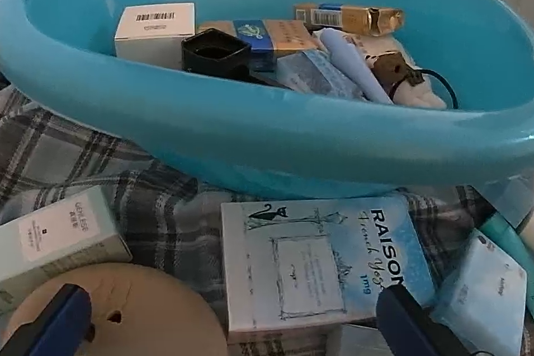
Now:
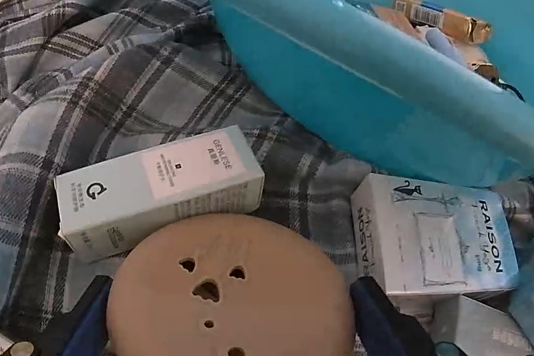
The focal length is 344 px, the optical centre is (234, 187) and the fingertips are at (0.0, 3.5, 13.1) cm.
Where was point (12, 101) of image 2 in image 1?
out of view
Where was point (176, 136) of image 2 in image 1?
[62, 192]
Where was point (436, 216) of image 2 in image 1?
[304, 239]
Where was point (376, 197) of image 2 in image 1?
[224, 229]
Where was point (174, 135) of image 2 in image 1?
[62, 190]
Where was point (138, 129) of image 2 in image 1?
[24, 192]
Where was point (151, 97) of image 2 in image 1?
[31, 161]
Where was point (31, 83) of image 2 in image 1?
out of view
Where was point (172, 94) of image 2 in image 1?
[51, 156]
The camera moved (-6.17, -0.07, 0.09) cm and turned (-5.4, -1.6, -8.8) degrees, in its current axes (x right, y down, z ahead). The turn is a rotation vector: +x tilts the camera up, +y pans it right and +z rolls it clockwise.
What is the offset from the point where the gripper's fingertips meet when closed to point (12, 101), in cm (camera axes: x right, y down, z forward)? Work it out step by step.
In image 1: out of view, so can't triangulate
Depth ≈ 15.2 cm
Right of the camera ≈ -11.9 cm
Down from the camera ≈ -4.6 cm
Offset = (right, down, depth) − fingertips = (-11.9, -4.6, 15.2) − (0.0, 3.5, 13.1) = (-11.9, -8.1, 2.1) cm
If I closed now, would that point be between the fingertips? no
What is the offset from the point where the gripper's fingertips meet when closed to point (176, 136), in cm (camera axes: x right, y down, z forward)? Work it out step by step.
In image 1: (62, 192)
Lens distortion: too large to triangulate
Depth ≈ 16.6 cm
Right of the camera = (x − centre x) × depth / focal length = (176 − 234) × 16.6 / 344 = -2.8 cm
Down from the camera = (y − centre y) × depth / focal length = (136 − 187) × 16.6 / 344 = -2.5 cm
Offset = (right, down, depth) − fingertips = (-2.8, -2.5, 16.6) − (0.0, 3.5, 13.1) = (-2.8, -6.0, 3.5) cm
If I closed now, would that point be between the fingertips? no
